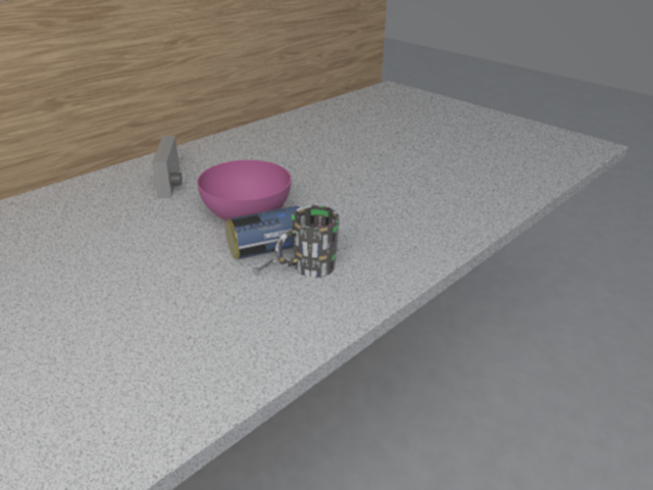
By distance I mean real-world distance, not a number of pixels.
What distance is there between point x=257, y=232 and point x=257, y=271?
6.0cm
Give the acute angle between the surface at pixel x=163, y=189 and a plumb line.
0 deg
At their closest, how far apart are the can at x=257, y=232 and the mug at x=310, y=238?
0.6cm
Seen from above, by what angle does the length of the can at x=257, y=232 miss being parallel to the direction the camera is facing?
66 deg
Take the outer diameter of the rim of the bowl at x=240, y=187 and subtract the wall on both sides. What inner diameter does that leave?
15.7cm
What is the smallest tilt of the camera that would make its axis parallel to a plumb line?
58 deg
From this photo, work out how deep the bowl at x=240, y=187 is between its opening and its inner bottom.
7.1cm
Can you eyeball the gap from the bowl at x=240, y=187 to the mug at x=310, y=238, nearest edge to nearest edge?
8.4cm
